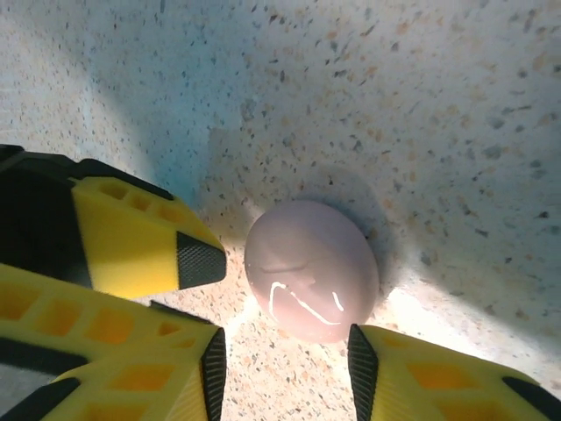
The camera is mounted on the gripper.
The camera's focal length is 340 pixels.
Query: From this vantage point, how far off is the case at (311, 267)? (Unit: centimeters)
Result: 10.4 centimeters
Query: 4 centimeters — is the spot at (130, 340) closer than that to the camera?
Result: no
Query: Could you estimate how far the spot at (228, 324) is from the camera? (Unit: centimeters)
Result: 17.5 centimeters
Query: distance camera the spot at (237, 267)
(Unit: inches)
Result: 6.2 inches
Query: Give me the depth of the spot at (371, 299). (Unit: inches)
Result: 4.1 inches
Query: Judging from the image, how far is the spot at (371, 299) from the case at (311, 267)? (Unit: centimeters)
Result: 2.1 centimeters
